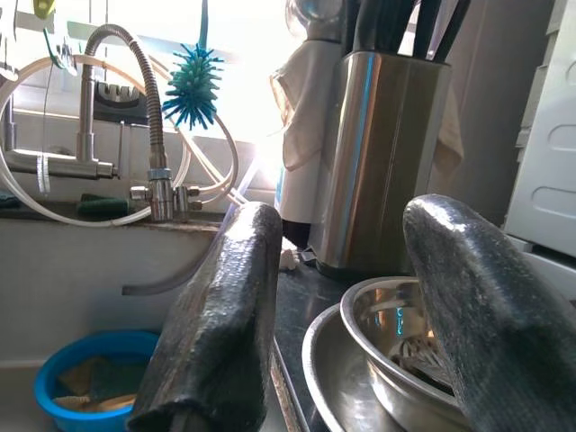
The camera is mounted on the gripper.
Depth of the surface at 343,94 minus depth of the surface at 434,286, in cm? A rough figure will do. 30
